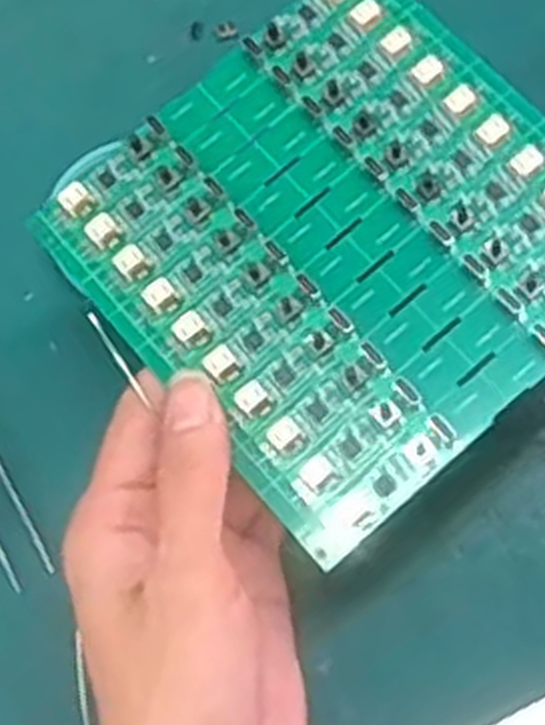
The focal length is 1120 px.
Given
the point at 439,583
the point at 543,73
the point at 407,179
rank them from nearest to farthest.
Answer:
the point at 407,179 < the point at 439,583 < the point at 543,73

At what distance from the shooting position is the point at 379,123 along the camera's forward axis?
0.335 metres

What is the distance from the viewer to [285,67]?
34.2 centimetres

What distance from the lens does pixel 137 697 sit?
288mm

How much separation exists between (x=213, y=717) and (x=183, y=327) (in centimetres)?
10.7

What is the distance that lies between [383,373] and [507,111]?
0.294ft

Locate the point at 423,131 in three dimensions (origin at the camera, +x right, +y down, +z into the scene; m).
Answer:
(0.046, -0.070, 0.332)

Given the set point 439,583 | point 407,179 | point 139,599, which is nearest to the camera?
point 139,599

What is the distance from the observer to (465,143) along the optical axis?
32.8cm

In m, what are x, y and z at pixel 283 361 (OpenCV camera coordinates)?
(0.003, 0.000, 0.319)

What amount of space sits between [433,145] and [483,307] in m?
0.053

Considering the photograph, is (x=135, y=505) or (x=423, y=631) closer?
(x=135, y=505)

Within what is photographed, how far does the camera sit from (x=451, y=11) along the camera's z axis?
455mm

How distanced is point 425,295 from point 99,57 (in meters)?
0.205

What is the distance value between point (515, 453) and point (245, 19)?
0.210m

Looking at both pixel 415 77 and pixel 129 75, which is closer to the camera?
pixel 415 77

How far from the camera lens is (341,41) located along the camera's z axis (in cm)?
34.4

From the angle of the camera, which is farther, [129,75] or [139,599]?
[129,75]

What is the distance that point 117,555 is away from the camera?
0.305 m

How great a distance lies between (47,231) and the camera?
1.124 ft

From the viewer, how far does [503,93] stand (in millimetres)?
332

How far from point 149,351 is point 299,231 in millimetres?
56

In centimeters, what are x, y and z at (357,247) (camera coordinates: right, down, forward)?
(2.5, -3.4, 32.6)
